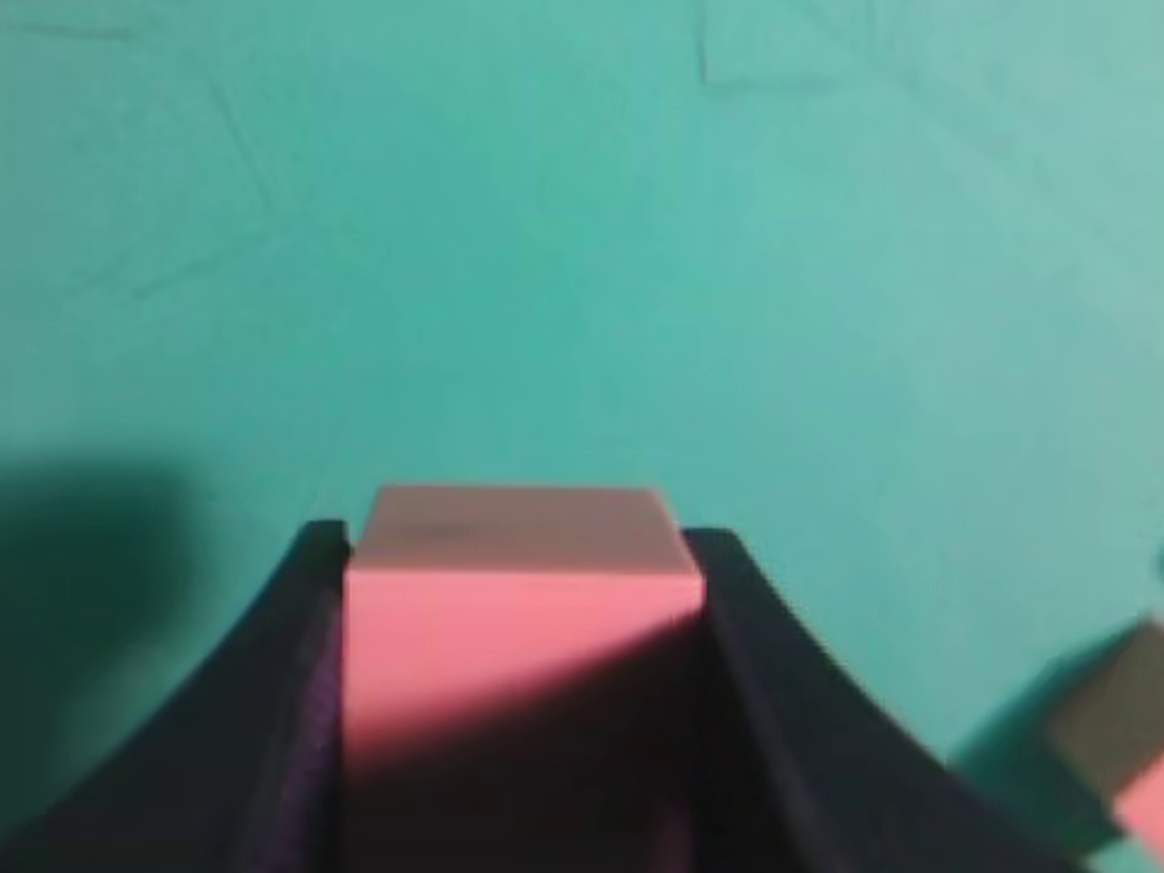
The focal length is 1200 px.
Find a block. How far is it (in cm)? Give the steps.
Position in the image: (519, 622)
Opposite edges: (343, 689), (690, 689)
Apparent size = 690 − 343 = 347 px
Actual size ≈ 3.0 cm
Depth = focal length × actual size / apparent size = 1200 × 3.0 / 347 = 10.4 cm
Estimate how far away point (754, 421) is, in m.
0.22
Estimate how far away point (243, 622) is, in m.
0.10
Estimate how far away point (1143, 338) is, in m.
0.22
